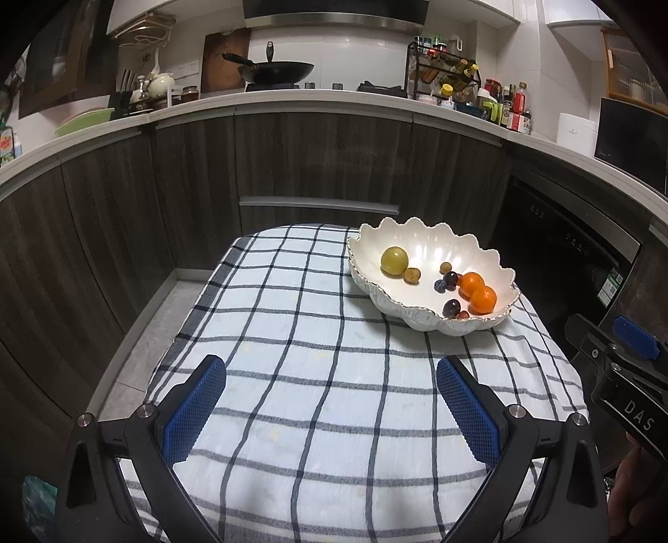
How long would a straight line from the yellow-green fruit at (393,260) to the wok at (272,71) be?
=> approx 90.1 cm
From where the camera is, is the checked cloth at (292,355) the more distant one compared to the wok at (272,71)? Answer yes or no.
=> no
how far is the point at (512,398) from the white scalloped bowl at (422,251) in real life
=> It comes to 31.6 cm.
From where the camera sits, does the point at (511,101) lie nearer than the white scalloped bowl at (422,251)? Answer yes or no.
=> no
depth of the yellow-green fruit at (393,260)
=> Depth: 40.9 cm.
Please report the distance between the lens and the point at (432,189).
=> About 81.7 cm from the camera.
